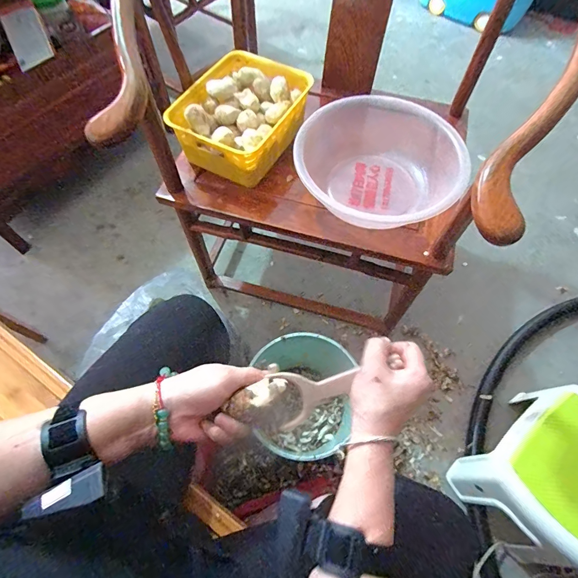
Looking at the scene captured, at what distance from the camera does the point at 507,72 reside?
1.471 m

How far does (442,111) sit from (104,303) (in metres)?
1.018

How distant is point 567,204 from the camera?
46.64 inches

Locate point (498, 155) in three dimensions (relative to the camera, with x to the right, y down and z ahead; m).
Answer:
(0.256, -0.163, 0.439)

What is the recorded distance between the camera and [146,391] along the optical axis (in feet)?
1.138

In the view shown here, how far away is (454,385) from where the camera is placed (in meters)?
0.925

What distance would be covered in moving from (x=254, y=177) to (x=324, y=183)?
13.8 cm

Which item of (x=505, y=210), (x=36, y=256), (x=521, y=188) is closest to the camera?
(x=505, y=210)

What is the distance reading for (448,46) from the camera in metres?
1.562

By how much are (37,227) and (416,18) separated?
1.753 meters

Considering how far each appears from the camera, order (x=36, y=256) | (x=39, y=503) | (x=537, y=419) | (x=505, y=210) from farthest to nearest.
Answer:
(x=36, y=256) → (x=537, y=419) → (x=505, y=210) → (x=39, y=503)

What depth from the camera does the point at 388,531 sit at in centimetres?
30.5

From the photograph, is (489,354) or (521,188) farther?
(521,188)

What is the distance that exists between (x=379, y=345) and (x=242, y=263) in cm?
74.8

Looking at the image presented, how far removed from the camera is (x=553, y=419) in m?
0.702

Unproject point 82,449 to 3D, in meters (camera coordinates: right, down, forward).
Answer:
(-0.183, 0.142, 0.318)

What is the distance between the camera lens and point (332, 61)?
801 mm

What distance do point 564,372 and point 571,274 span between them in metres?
0.307

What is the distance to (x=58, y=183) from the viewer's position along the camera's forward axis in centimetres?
108.3

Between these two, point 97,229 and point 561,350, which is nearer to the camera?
point 561,350

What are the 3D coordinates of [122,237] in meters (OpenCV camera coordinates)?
(-0.506, -0.158, 1.096)

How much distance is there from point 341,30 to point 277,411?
786mm
